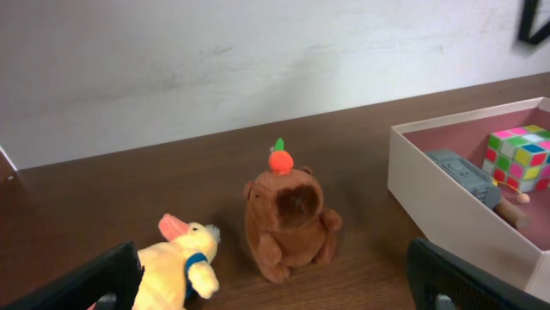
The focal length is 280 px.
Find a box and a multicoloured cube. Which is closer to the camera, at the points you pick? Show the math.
Box: at (457, 222), depth ~ 23.8 cm
Multicoloured cube: at (516, 163), depth ~ 31.7 cm
Comparison: 23.8 < 31.7
Closer to the camera: box
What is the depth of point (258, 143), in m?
0.55
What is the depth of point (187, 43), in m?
0.54
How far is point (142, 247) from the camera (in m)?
0.35
